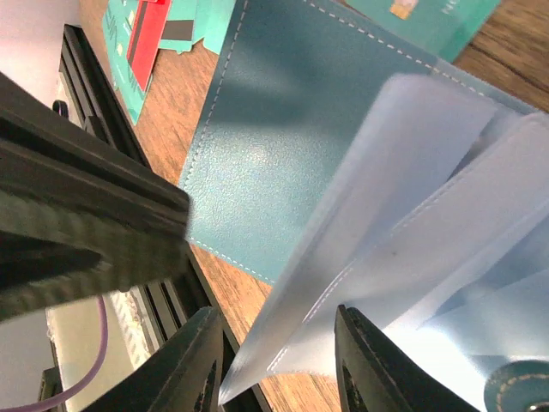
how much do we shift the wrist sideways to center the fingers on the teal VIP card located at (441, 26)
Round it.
right 5 cm
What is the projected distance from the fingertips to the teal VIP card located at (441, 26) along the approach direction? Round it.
5 cm
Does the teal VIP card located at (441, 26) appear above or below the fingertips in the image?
above
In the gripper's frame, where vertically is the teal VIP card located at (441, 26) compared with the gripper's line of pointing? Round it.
up 8 cm
